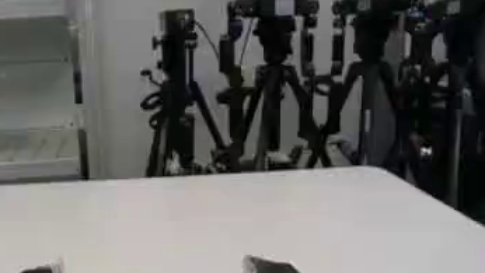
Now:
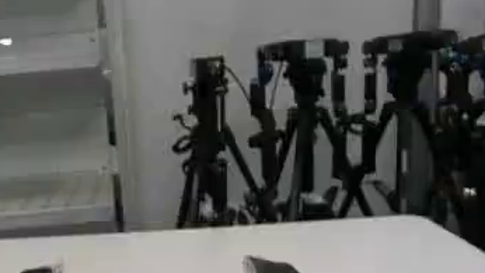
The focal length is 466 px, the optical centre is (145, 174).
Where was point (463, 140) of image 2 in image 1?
[423, 101]
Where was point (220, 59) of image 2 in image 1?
[190, 12]
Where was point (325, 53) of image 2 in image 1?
[295, 12]
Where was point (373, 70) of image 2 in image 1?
[341, 31]
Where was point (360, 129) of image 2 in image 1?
[327, 90]
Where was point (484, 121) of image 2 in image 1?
[444, 82]
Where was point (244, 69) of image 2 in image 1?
[213, 23]
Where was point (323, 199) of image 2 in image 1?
[288, 158]
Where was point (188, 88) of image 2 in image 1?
[157, 43]
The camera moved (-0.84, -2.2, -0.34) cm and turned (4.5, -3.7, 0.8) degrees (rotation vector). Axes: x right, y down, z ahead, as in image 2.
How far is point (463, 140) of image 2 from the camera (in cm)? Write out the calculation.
Match in image 1: (423, 101)
Lens distortion: small
Without the rotation = (423, 101) rotated by (-4.5, 3.7, -0.8) degrees = (462, 132)
Shift in y = 132 - 140 = -8 px, too small to triangulate
Estimated depth: about 123.3 cm
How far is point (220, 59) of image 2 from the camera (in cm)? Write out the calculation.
Match in image 1: (190, 12)
Lens distortion: small
Without the rotation = (190, 12) rotated by (-4.5, 3.7, -0.8) degrees = (217, 50)
Shift in y = 50 - 59 = -9 px, too small to triangulate
Estimated depth: about 109.4 cm
